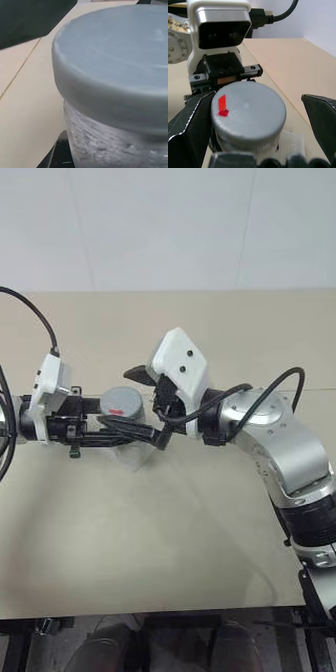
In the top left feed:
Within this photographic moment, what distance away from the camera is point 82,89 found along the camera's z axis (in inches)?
2.02

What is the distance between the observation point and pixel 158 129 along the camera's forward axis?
0.154ft

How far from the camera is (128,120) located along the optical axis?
0.048 meters

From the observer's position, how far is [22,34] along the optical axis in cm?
7.6

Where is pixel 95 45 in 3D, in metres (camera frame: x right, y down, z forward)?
(0.003, -0.008, 0.059)

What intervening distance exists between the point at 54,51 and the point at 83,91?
0.039 feet

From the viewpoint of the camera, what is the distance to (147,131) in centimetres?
4.7

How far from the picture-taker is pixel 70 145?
65 millimetres

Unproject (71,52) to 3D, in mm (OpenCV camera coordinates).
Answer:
(-2, -6, 57)

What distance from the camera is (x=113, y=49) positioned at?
57 millimetres

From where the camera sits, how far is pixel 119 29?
0.063 m

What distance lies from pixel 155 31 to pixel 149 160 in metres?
0.029

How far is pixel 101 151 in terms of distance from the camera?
2.16 inches

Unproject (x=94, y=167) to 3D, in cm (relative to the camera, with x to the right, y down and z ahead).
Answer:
(0.2, 1.8, 5.8)
